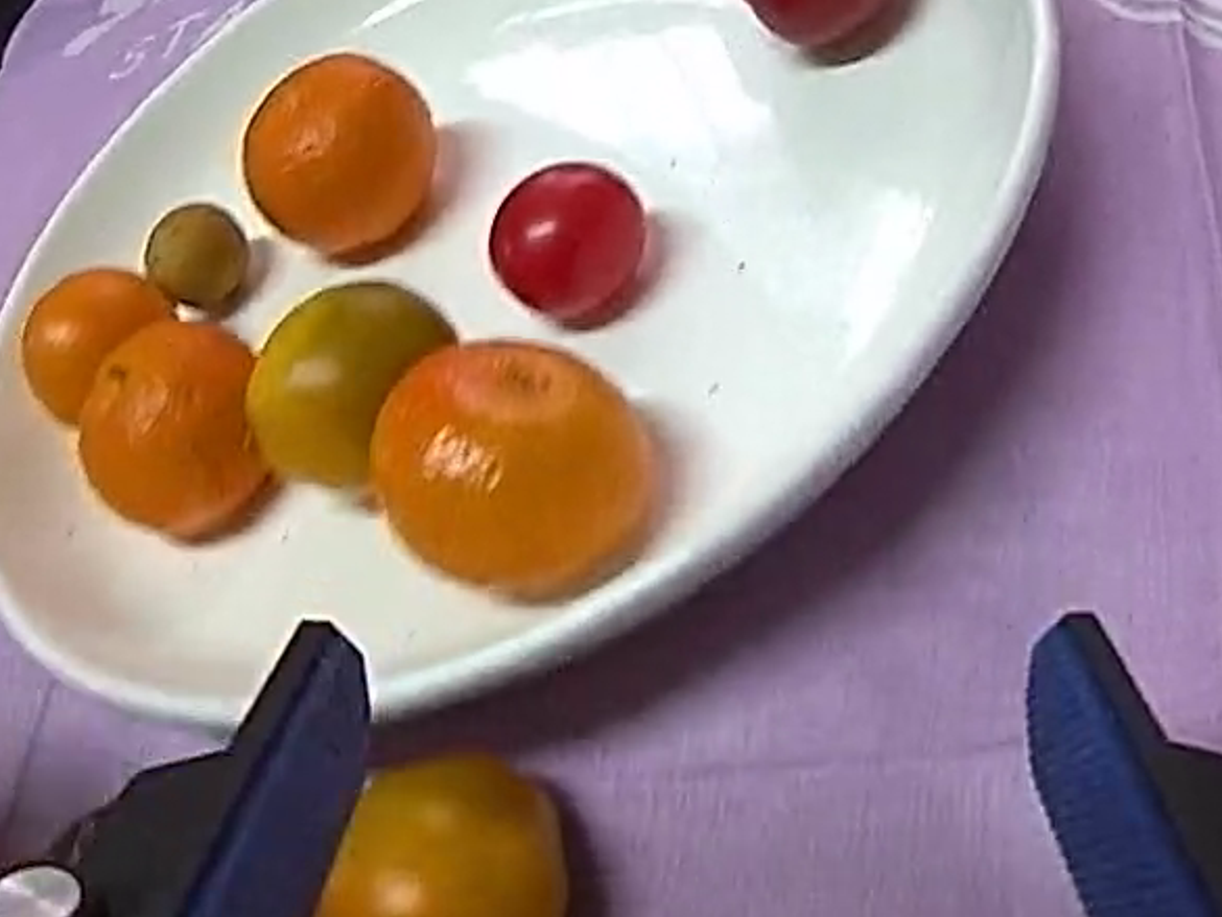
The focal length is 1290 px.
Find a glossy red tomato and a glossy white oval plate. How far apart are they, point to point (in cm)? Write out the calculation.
Glossy red tomato: pixel (567, 239), depth: about 23.6 cm
Glossy white oval plate: pixel (832, 209), depth: about 24.4 cm
Gap across the image: about 5.0 cm
Depth gap = 24.4 - 23.6 = 0.8 cm
Total distance = sqrt(gap across the image^2 + depth gap^2) = sqrt(5.0^2 + 0.8^2) = 5.1 cm
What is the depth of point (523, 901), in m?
0.160
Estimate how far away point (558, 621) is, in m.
0.167
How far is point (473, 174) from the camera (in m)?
0.298
